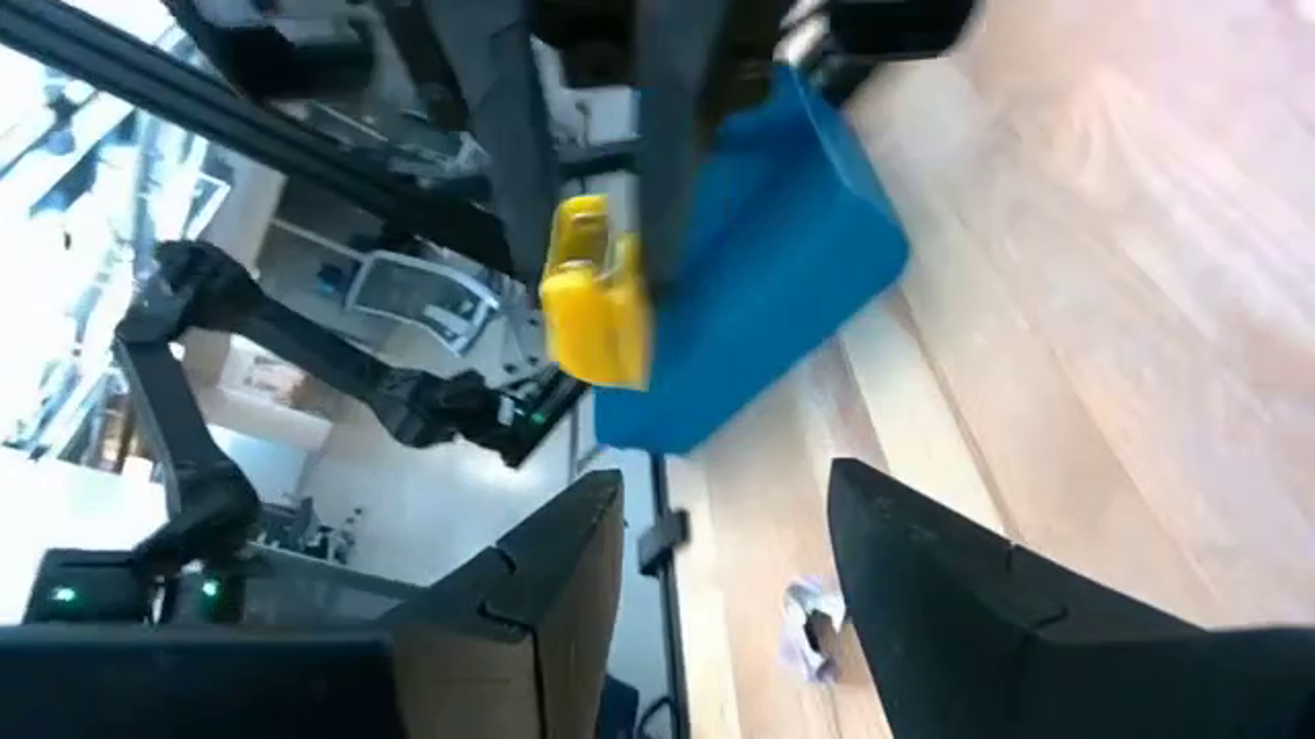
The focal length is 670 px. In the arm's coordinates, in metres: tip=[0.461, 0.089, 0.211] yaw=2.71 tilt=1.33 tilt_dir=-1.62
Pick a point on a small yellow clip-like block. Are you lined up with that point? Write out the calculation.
Small yellow clip-like block: pixel (590, 288)
Spot straight below the gripper: (1300, 715)
Offset right in the picture ≈ 0.007 m, ignoring height (the point only appears left of the landing spot because of the viewpoint)
Offset up in the picture ≈ 0.024 m
Picture right, in the arm's axes = (cos(yaw), sin(yaw)) = (cos(2.71), sin(2.71)) = (-0.908, 0.418)
Picture up, in the arm's axes = (-sin(yaw), cos(yaw)) = (-0.418, -0.908)
Move = offset right × picture right + offset up × picture up = 0.007 × (-0.908, 0.418) + 0.024 × (-0.418, -0.908) = (-0.016, -0.019) m
Goal = tip + move = (0.461, 0.089) + (-0.016, -0.019) = (0.445, 0.070) m
Length of the move = √((-0.016)² + (-0.019)²) = 0.025 m
Lined up (within 0.02 m)? 0.025 ≥ 0.02, so no
